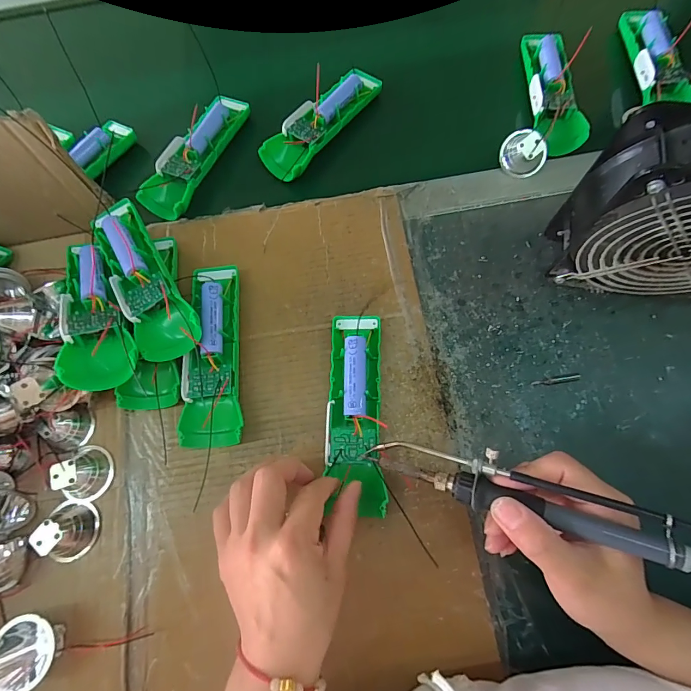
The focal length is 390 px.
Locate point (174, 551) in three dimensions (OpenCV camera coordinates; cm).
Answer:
(-13.5, 16.2, 30.5)

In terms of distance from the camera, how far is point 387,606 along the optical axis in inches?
11.34

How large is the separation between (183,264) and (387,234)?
0.649ft

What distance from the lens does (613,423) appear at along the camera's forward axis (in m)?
0.317

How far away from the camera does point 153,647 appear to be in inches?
11.14

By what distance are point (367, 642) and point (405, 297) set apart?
0.889 ft

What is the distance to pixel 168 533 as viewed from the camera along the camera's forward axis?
309 mm

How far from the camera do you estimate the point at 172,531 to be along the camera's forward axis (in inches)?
12.16

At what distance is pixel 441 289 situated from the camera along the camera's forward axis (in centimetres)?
36.0

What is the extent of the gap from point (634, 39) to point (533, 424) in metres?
0.390

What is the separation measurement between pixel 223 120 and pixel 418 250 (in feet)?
0.803

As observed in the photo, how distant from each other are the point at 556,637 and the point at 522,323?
0.239 m

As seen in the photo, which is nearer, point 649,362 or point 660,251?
point 660,251

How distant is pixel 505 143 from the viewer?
1.202ft

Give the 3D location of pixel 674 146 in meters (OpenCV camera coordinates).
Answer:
(0.194, -0.118, 0.228)

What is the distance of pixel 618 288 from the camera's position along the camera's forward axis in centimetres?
33.0

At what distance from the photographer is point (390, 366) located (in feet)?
1.112

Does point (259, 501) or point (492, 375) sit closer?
point (259, 501)

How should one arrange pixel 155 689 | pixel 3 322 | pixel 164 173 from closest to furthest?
pixel 155 689, pixel 3 322, pixel 164 173

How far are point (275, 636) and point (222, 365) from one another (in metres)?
0.191

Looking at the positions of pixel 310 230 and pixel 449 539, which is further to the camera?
pixel 310 230

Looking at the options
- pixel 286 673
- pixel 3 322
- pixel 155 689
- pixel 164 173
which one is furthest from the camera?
pixel 164 173

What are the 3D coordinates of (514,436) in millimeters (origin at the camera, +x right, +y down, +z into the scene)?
(141, 76, 322)
